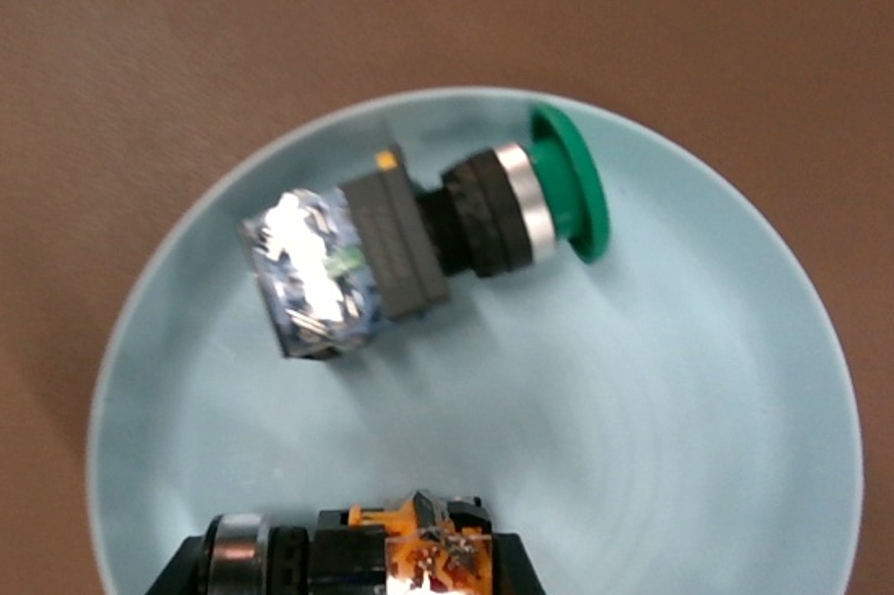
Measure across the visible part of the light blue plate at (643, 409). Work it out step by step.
True span: about 17.7 cm
Opposite edges: (119, 320), (856, 417)
Span in the image = sqrt((856 - 119)^2 + (417 - 320)^2) = 743 px
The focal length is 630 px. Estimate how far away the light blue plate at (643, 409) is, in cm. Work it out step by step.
Distance from the camera = focal length * true span / span in the image = 630 * 17.7 / 743 = 15.0 cm
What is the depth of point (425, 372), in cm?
16.6
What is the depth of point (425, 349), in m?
0.166
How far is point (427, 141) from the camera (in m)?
0.157
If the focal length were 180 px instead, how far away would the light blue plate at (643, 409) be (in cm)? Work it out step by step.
Distance from the camera = focal length * true span / span in the image = 180 * 17.7 / 743 = 4.3 cm
